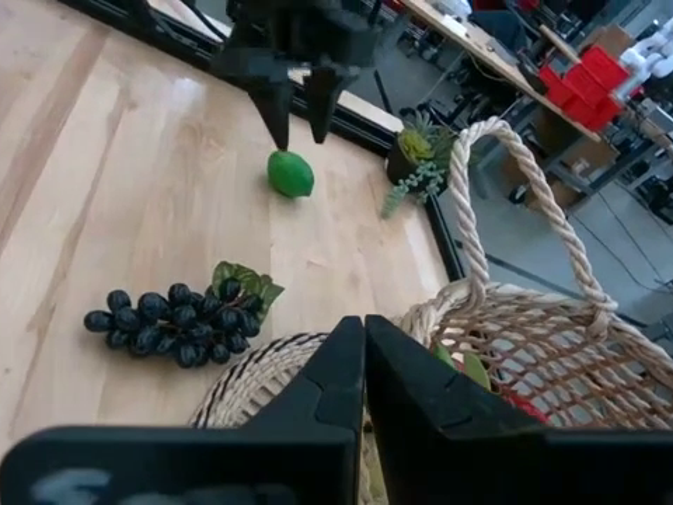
lens-to-point <452, 302> distance (inches) = 11
lens-to-point <438, 389> distance (inches) = 3
lens-to-point <173, 307> distance (inches) = 14
lens-to-point <501, 55> distance (inches) = 105
lens-to-point <404, 275> distance (inches) = 25
lens-to-point <69, 198> distance (inches) = 16
depth reading for point <293, 204> (inches) = 23
point <452, 302> ↔ point <69, 198> distance (inches) = 13
